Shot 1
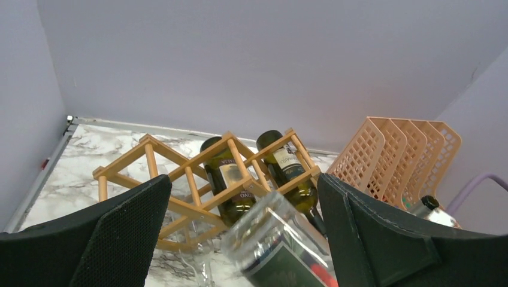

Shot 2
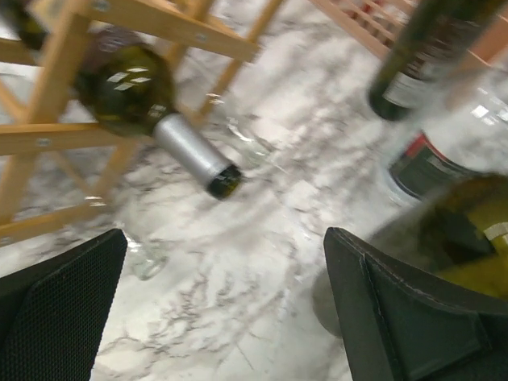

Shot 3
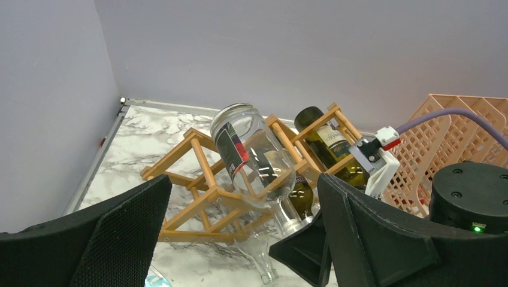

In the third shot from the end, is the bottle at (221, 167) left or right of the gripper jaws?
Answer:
Left.
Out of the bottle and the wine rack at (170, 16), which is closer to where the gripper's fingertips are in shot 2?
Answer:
The wine rack.
